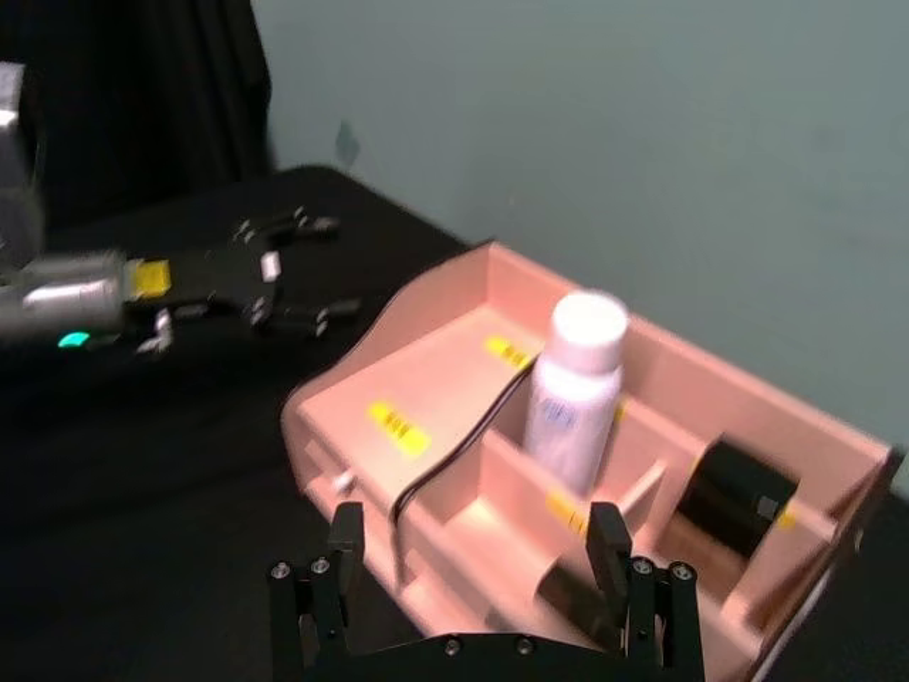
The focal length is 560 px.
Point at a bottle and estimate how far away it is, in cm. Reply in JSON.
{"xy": [575, 382], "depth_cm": 26.3}
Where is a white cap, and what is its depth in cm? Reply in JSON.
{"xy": [588, 327], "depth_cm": 25.3}
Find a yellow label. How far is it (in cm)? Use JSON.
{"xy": [412, 441], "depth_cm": 33.7}
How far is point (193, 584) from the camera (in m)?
0.351
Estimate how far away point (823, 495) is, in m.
0.289
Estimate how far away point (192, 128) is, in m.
0.915
